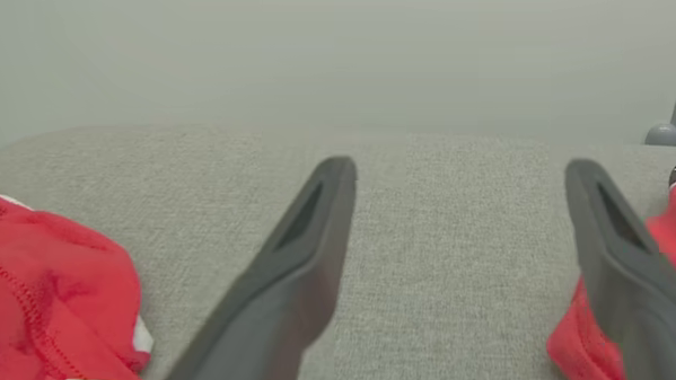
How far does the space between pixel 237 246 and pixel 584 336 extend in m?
0.179

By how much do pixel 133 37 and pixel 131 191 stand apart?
43.0 centimetres

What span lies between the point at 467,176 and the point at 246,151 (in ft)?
0.503

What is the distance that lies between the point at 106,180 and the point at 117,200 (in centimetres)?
3.0

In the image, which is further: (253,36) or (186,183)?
(253,36)

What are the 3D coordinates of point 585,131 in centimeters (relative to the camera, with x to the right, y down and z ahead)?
(31.5, -7.3, 66.8)

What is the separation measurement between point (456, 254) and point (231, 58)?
1.694 feet

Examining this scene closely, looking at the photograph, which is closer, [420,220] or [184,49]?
[420,220]

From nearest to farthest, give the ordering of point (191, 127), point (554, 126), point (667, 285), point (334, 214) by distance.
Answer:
1. point (667, 285)
2. point (334, 214)
3. point (191, 127)
4. point (554, 126)

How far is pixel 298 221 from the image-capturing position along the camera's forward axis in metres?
0.090

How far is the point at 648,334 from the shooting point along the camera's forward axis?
2.52 inches

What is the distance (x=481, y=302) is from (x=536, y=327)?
0.028 m

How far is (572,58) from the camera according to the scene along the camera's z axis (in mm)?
616

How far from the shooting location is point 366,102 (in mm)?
715

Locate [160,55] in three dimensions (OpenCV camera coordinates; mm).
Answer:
(-214, -168, 742)

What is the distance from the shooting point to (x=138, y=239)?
322 millimetres

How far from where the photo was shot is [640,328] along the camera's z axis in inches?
2.60

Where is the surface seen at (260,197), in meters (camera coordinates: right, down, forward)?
(-0.043, 0.004, 0.345)

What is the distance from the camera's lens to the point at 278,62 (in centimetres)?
71.0

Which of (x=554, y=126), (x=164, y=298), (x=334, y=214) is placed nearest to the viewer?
(x=334, y=214)

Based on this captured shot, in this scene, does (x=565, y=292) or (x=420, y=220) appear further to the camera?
(x=420, y=220)

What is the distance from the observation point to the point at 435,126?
71.5 centimetres

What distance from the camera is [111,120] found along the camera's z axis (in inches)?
32.15
